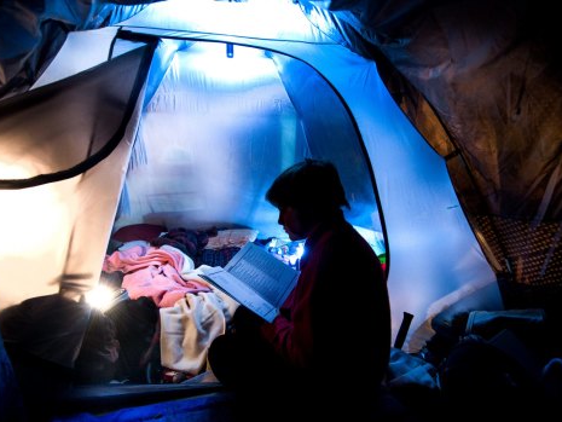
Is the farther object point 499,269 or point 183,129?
point 183,129

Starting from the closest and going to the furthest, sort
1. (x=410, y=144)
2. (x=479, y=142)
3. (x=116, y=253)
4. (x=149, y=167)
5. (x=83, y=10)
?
(x=83, y=10) → (x=479, y=142) → (x=410, y=144) → (x=116, y=253) → (x=149, y=167)

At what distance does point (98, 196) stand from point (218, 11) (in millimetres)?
1178

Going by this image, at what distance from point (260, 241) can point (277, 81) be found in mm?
1225

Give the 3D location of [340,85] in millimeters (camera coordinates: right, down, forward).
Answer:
(323, -685, 1880)

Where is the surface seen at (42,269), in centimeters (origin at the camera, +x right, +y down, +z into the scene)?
(-83, 20, 121)

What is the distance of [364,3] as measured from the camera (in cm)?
110

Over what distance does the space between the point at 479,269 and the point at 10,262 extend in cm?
180

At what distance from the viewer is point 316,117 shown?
244 cm

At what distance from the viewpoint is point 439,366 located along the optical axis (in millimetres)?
1314

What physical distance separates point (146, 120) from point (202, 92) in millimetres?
447

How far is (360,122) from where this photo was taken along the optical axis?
182cm

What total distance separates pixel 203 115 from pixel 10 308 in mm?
1808

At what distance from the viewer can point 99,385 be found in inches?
49.0

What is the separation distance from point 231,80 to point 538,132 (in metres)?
2.02

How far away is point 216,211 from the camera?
2.80 m

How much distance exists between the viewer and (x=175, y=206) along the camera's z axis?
271 centimetres

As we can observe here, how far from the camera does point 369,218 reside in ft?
6.86

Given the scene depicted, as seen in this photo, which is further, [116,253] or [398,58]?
[116,253]

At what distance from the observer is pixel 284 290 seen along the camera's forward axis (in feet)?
4.52

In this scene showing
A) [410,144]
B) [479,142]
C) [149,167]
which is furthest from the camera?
[149,167]

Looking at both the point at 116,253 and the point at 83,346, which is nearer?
the point at 83,346

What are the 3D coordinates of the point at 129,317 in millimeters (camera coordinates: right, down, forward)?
(-643, 453, 1471)
